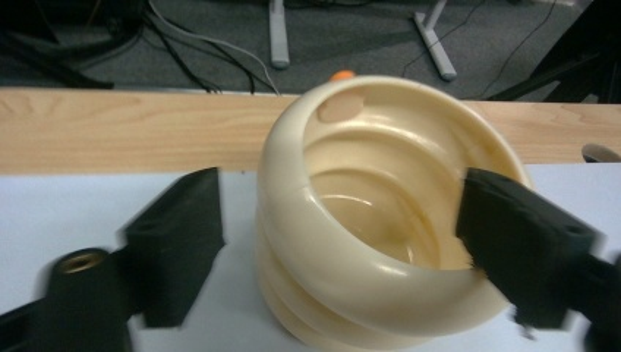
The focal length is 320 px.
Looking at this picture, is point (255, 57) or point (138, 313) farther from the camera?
point (255, 57)

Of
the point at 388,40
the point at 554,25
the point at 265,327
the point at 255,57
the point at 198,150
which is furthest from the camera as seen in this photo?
the point at 554,25

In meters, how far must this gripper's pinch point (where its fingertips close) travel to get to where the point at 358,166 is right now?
0.061

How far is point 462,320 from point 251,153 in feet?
0.623

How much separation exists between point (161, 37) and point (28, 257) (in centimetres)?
134.5

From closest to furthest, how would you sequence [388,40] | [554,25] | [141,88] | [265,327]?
[265,327] → [141,88] → [388,40] → [554,25]

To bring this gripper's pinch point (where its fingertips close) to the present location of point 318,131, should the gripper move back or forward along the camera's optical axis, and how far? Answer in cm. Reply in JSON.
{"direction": "forward", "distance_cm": 3.2}

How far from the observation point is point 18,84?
972 millimetres

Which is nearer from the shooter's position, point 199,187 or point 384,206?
point 199,187

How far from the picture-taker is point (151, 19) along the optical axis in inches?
51.77

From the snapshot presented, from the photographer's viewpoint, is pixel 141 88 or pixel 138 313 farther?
pixel 141 88

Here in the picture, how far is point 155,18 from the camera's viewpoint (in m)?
1.337

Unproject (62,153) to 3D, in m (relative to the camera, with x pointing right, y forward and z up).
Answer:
(-0.174, 0.222, 0.016)

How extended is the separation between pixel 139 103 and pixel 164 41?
1.199m

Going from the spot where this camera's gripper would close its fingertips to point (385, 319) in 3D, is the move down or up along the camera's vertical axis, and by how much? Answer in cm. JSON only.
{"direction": "down", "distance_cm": 3.4}

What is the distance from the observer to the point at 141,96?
26.3 cm

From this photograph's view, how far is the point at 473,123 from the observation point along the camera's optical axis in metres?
0.128

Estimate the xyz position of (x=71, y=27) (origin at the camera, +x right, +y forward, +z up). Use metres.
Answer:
(-0.841, 1.107, 0.524)

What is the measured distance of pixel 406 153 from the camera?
155mm

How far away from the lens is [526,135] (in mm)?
312

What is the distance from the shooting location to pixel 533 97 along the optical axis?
4.396ft

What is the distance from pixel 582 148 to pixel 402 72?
1.167 meters

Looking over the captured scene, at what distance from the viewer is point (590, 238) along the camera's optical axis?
6.1 cm

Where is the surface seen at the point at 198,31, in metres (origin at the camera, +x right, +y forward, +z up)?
(-0.474, 1.338, 0.612)

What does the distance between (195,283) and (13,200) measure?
0.172 m

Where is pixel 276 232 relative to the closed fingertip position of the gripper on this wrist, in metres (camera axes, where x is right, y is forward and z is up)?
(-0.020, -0.014, -0.010)
